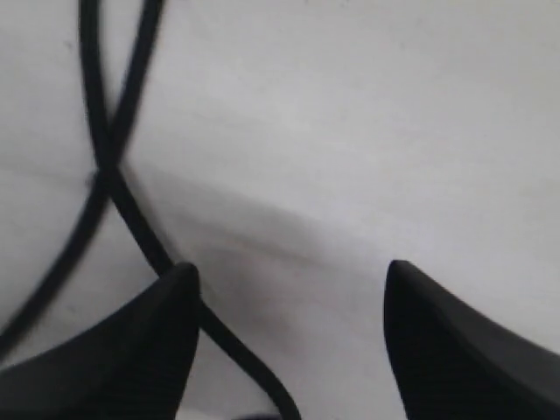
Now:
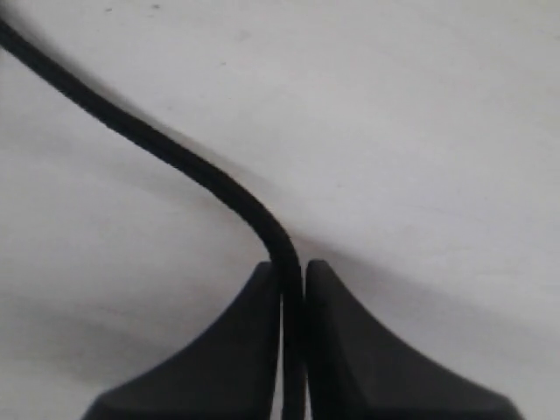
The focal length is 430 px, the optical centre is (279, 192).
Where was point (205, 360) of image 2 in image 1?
on the gripper
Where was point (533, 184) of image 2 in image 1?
out of view
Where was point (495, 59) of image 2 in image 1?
out of view
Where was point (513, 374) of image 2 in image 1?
out of view
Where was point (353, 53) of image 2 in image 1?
[512, 42]
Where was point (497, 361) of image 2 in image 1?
out of view
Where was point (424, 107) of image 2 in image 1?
out of view
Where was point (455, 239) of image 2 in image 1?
out of view
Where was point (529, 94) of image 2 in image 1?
out of view
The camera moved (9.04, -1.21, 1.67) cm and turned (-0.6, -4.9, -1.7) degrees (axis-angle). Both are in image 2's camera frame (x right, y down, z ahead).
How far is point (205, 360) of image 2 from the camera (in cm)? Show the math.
Match in image 1: it moves with the camera, so can't triangulate
Depth ≈ 6.8 cm
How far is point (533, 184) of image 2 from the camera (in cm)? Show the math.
Match in image 1: out of view, so can't triangulate
Depth ≈ 17.1 cm
